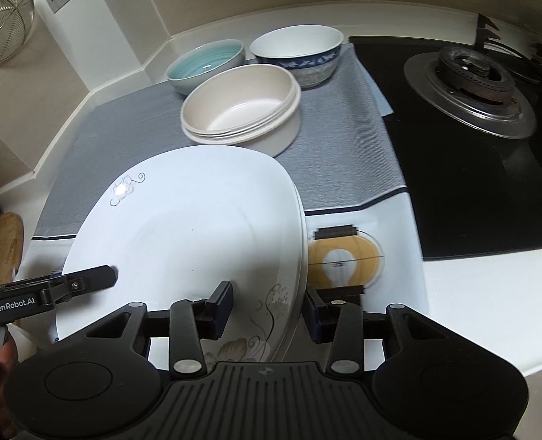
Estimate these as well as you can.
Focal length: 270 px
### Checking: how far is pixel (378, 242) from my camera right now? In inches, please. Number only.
7.5

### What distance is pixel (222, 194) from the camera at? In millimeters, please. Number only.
183

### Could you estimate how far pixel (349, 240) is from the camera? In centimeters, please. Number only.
19.7

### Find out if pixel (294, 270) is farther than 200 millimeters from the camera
no

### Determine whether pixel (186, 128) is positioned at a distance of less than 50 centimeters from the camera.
yes

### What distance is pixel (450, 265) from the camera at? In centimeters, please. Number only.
16.6

